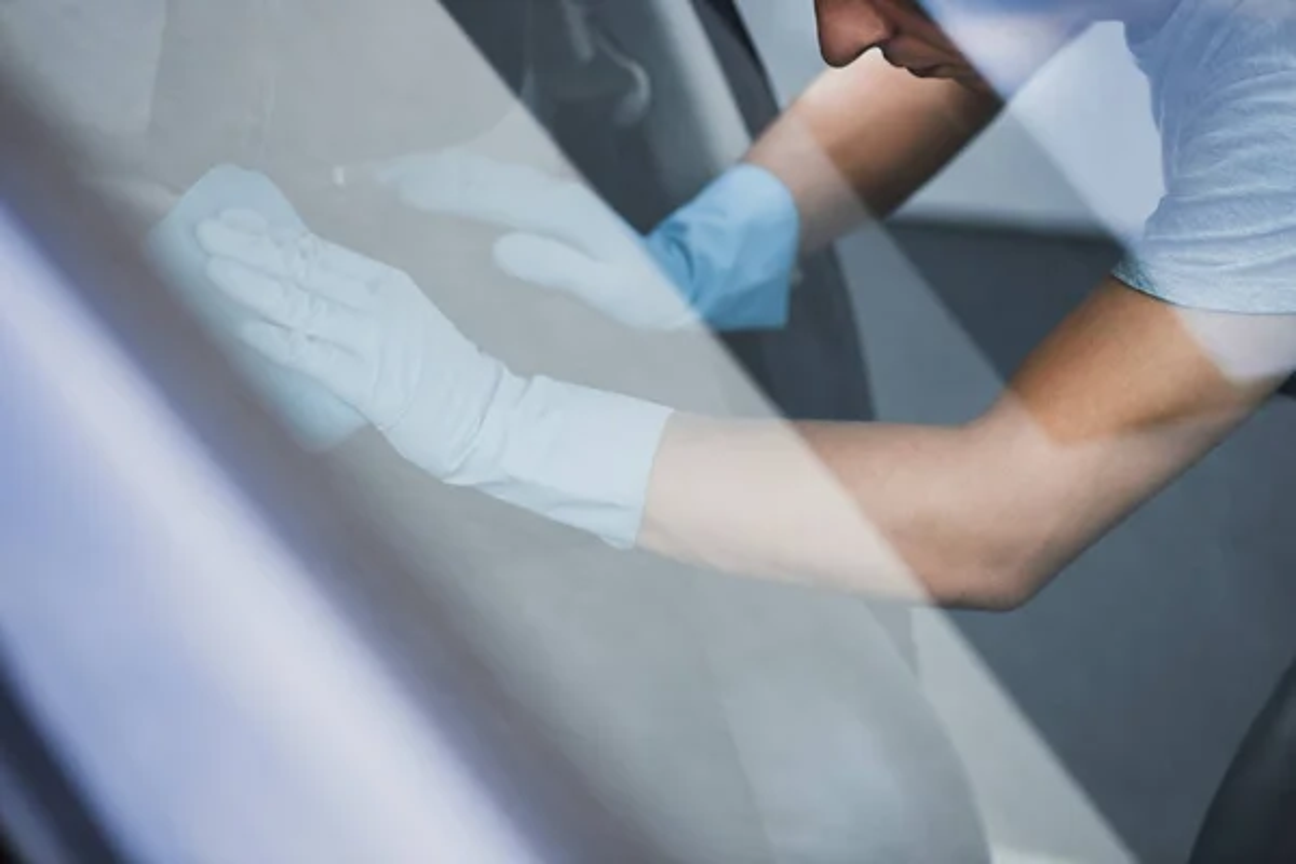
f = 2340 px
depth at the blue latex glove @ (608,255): 135.6 cm
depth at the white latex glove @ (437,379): 124.7 cm
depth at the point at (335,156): 127.3 cm
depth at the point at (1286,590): 127.9 cm
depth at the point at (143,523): 107.8 cm
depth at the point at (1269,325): 116.3 cm
